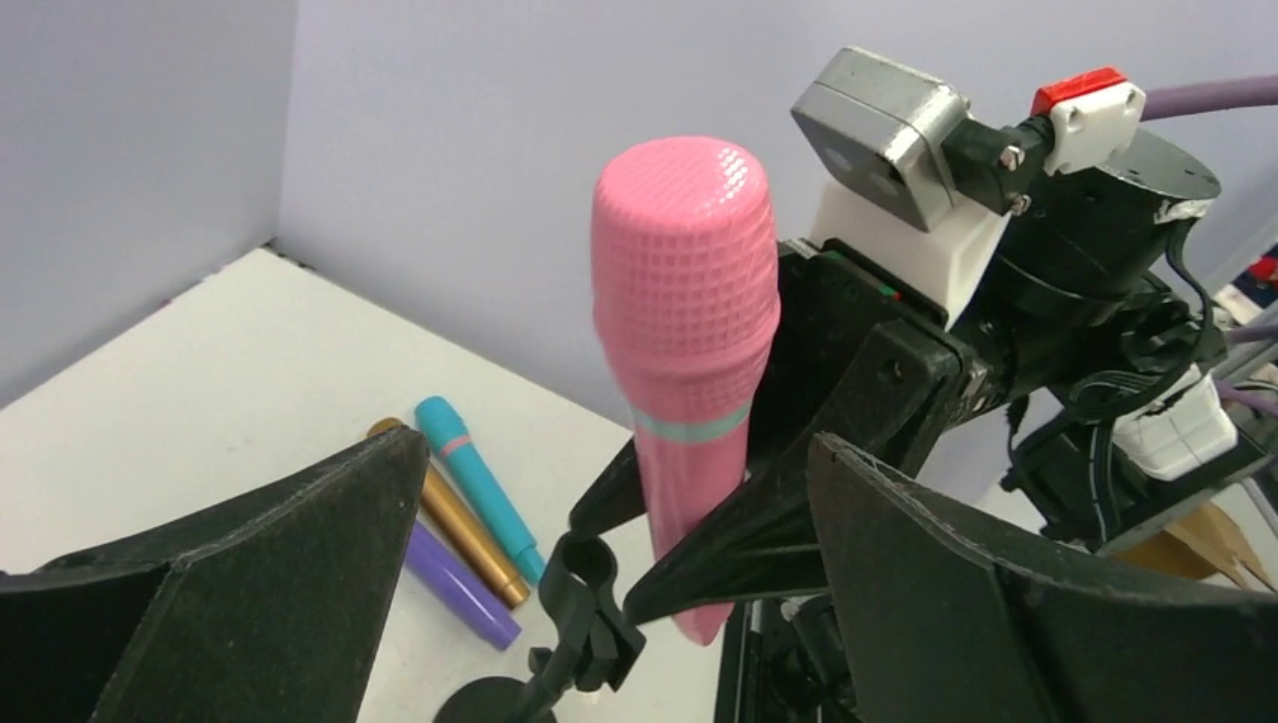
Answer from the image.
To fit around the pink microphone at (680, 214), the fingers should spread 3.8 cm.
